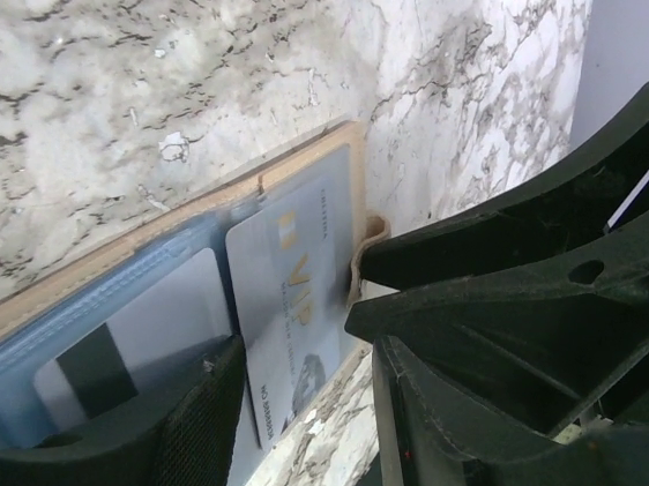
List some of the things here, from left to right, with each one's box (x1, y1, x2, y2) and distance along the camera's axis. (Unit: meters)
white VIP card: [33, 248, 232, 431]; 0.124 m
white VIP card: [226, 179, 351, 450]; 0.168 m

